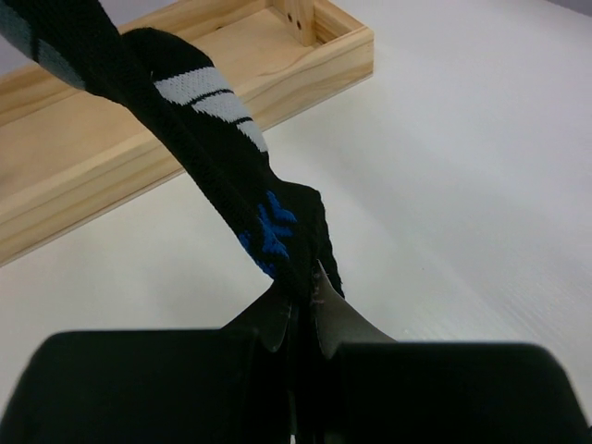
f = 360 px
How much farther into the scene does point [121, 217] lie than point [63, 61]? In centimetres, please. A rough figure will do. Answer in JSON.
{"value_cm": 26}
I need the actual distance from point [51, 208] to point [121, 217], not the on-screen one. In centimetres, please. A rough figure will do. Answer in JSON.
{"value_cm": 6}
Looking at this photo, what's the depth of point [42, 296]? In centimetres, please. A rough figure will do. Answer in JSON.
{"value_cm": 31}
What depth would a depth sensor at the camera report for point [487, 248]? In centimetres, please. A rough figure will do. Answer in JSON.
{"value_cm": 28}
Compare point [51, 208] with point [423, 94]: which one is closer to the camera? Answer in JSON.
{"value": "point [51, 208]"}
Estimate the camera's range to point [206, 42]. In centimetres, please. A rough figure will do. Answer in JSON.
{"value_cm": 49}
